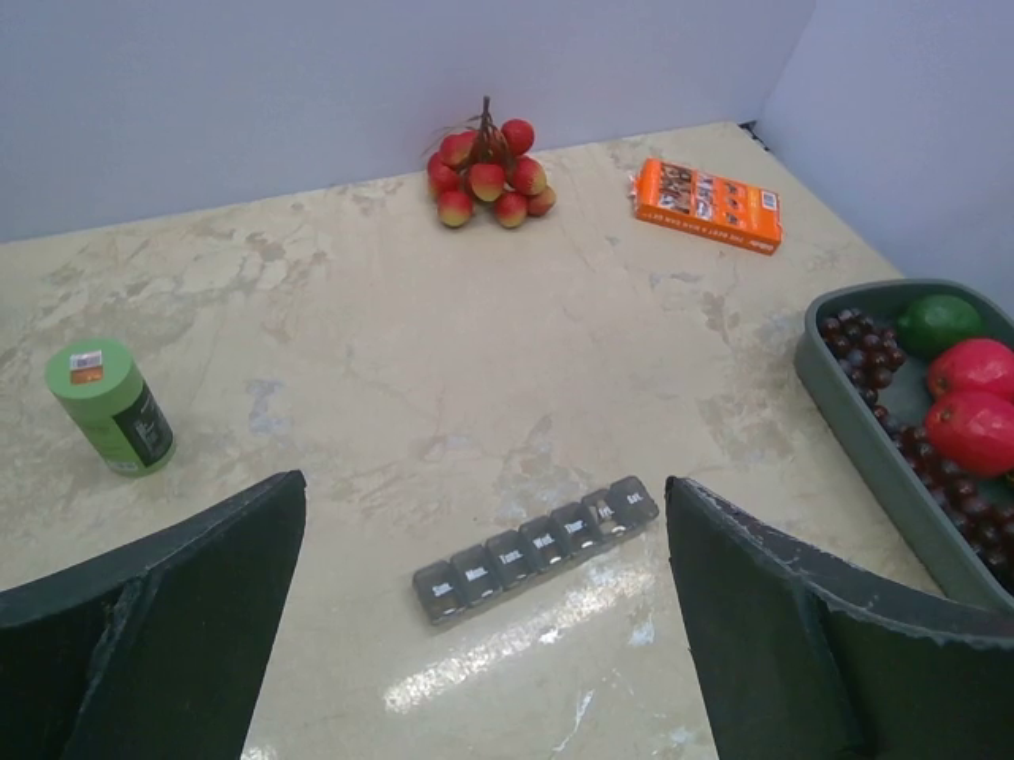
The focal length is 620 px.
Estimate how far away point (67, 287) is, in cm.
55.5
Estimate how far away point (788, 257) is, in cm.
75.0
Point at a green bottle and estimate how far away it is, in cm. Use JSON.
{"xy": [92, 376], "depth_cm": 39.1}
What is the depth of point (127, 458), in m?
0.441
